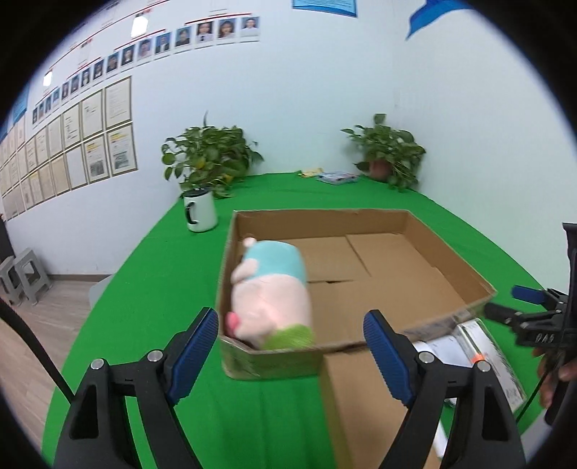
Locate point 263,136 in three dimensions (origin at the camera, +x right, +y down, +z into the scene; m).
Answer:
(-0.151, -0.619, 1.088)

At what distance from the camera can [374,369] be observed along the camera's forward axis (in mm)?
191

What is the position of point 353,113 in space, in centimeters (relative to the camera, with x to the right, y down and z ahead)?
(35.3, -77.0, 104.5)

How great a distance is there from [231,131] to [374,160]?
0.76m

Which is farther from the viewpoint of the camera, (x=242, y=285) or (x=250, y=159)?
(x=250, y=159)

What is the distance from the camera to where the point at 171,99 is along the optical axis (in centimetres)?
91.2

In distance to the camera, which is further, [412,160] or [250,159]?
[250,159]

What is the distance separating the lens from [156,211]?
1.23m

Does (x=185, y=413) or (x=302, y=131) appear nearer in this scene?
(x=185, y=413)

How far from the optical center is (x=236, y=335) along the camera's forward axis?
21.4 centimetres

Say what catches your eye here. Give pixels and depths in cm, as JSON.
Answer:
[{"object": "shallow open brown cardboard box", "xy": [447, 252], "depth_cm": 36.7}, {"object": "green cloth-covered table", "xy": [152, 289], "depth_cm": 37.4}]

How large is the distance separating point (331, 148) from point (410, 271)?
96.9 cm

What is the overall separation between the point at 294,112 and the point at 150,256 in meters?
1.01

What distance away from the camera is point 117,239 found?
1281 millimetres

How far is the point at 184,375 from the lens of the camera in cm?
6.6

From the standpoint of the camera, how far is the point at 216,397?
213 millimetres

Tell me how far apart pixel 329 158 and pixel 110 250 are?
5.650ft

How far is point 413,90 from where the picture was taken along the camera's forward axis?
819 mm
